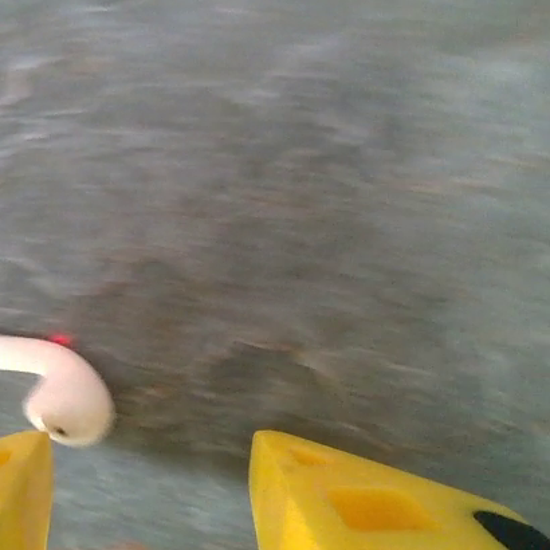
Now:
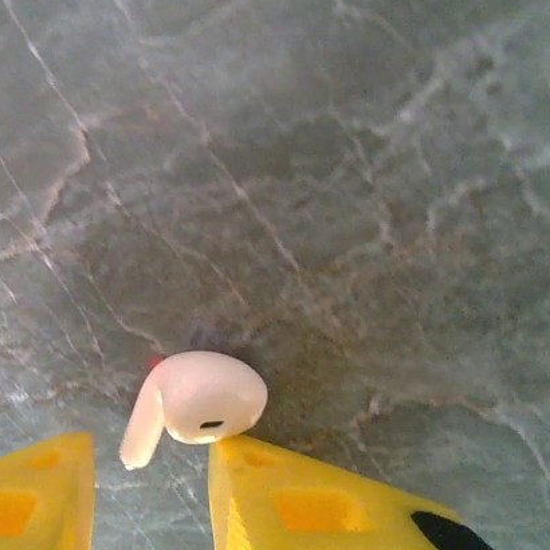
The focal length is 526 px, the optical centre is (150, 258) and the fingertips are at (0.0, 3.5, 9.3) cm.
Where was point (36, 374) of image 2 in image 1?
out of view
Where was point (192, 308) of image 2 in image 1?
[80, 242]
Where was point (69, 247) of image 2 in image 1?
out of view
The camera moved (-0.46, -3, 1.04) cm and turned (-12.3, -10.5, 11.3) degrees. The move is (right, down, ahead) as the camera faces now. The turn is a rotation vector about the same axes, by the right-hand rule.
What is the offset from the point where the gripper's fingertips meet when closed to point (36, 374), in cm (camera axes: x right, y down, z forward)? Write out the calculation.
Match in image 1: out of view, so can't triangulate
Depth by eye: about 10.4 cm
Right of the camera = (x - centre x) * depth / focal length = (36 - 150) * 10.4 / 526 = -2.3 cm
Down from the camera = (y - centre y) * depth / focal length = (374 - 258) * 10.4 / 526 = 2.3 cm
Offset = (right, down, depth) - fingertips = (-2.3, 2.3, 10.4) - (0.0, 3.5, 9.3) = (-2.3, -1.2, 1.1) cm
Between the fingers? maybe
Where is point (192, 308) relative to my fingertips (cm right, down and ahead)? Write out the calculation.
Match in image 1: (80, 242)
Lens distortion: small
With the camera's turn undone = (80, 242) rotated by (12.3, 10.5, -11.3) degrees = (163, 132)
Parallax in y = 132 - 308 = -176 px
Pixels from centre = 132 - 258 = -126 px
Depth = (focal length * move down - pixels from centre * move ahead) / parallax = (526 * (-3) - (-126) * 1.04) / (-176) = (-1578 - (-131.04)) / (-176) = -1446.96 / (-176) = 8.2 cm
Right of the camera = (x - centre x) * depth / focal length = (192 - 150) * 8.2 / 526 = 0.7 cm
Down from the camera = (y - centre y) * depth / focal length = (308 - 258) * 8.2 / 526 = 0.8 cm
Offset = (right, down, depth) - fingertips = (0.7, 0.8, 8.2) - (0.0, 3.5, 9.3) = (0.7, -2.7, -1.1) cm
Between the fingers? no
